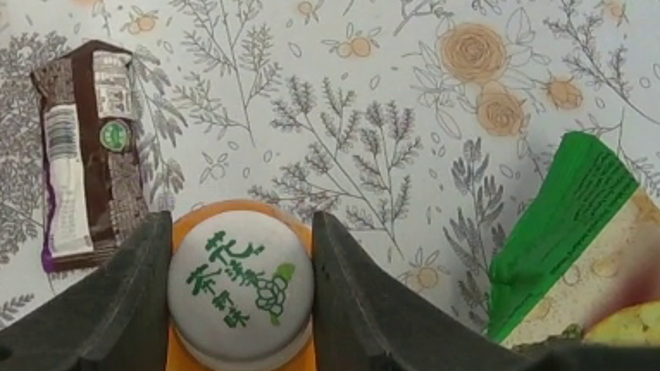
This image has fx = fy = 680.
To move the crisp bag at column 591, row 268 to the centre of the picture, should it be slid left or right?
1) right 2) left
2)
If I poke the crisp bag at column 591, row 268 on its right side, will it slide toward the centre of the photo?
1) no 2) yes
2)
